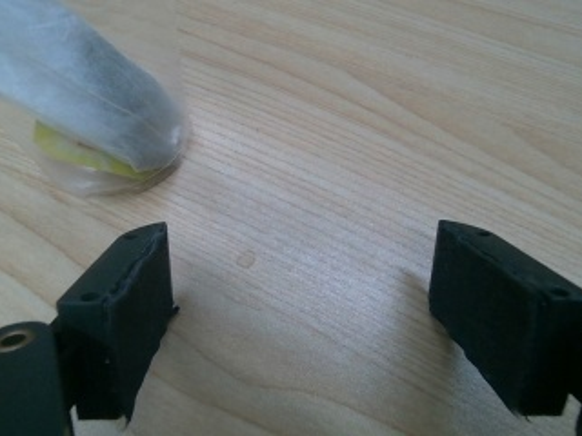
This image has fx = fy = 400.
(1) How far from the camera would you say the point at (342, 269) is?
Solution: 0.113 meters
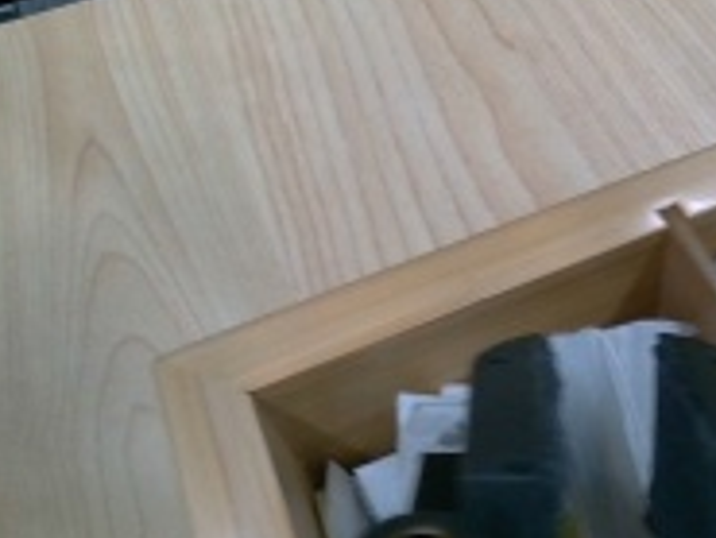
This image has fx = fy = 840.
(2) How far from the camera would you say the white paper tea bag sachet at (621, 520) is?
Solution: 0.091 meters
